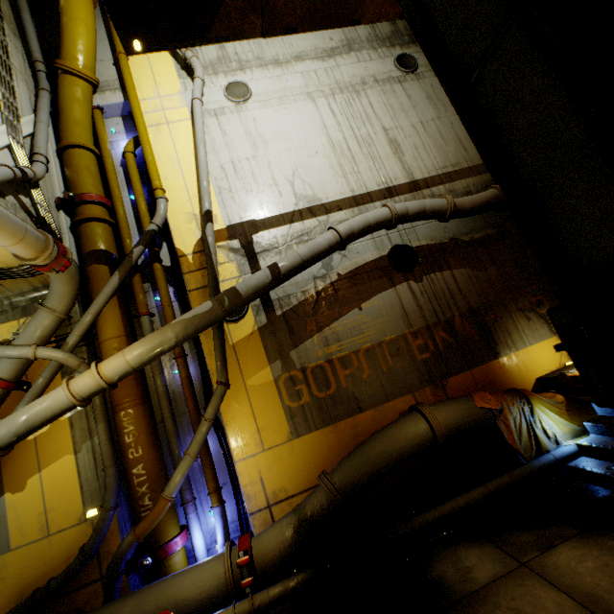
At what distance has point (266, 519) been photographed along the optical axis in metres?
6.38

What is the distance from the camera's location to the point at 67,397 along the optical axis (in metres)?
5.43

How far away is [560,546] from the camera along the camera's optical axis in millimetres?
4020

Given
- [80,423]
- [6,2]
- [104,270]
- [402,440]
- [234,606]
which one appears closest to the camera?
[234,606]

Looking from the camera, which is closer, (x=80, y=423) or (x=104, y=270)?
(x=80, y=423)

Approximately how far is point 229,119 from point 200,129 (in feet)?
4.20

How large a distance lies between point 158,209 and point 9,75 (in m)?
4.07

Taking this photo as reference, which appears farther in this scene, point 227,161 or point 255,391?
point 227,161

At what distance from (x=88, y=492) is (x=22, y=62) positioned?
1054cm

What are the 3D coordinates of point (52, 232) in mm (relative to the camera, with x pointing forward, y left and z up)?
(6504, 5396, 1575)

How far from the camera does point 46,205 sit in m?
6.64

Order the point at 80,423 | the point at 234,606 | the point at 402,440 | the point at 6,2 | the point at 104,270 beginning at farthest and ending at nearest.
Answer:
the point at 6,2, the point at 104,270, the point at 80,423, the point at 402,440, the point at 234,606

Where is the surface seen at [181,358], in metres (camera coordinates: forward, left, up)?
(7.07, 2.88, -1.18)

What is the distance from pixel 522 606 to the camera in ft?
11.2

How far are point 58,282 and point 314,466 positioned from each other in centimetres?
654

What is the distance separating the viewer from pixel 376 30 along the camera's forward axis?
1046cm

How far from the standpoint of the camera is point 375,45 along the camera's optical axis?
10.3m

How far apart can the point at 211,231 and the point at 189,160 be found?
2554 mm

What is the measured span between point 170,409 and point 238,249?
4.07 meters

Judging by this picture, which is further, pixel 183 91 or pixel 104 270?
pixel 183 91

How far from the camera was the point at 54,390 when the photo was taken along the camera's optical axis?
5551 millimetres

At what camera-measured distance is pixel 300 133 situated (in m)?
9.01

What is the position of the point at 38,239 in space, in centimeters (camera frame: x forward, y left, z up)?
(520, 454, 115)
